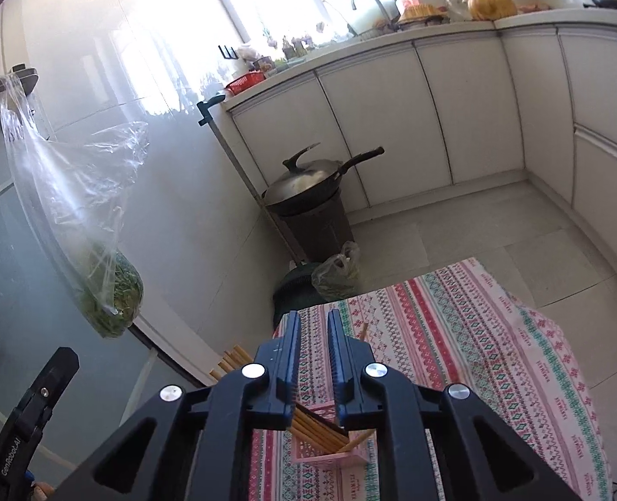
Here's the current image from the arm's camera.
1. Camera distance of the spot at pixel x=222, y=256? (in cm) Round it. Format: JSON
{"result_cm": 79}
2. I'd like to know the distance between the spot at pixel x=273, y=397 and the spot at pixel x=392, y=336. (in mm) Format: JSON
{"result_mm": 411}
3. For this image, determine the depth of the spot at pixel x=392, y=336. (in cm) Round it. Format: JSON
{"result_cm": 44}
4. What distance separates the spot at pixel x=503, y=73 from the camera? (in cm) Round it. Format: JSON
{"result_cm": 69}
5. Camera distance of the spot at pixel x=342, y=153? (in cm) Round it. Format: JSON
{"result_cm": 106}
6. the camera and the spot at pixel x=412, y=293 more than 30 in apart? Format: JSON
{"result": false}
